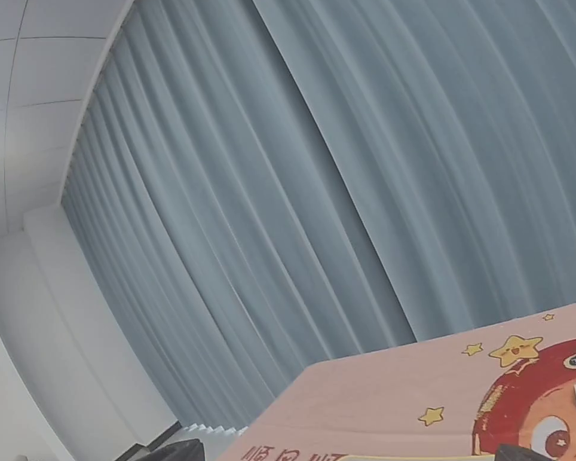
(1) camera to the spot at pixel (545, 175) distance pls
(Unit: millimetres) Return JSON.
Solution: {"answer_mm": 692}
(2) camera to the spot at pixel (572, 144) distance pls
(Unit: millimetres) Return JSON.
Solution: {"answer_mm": 625}
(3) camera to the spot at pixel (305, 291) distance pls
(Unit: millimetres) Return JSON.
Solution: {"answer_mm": 1357}
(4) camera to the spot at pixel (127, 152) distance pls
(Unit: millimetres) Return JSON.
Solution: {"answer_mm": 1969}
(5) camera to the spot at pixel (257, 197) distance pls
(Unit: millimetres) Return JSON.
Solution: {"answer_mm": 1381}
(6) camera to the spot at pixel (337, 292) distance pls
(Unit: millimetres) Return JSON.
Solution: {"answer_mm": 1223}
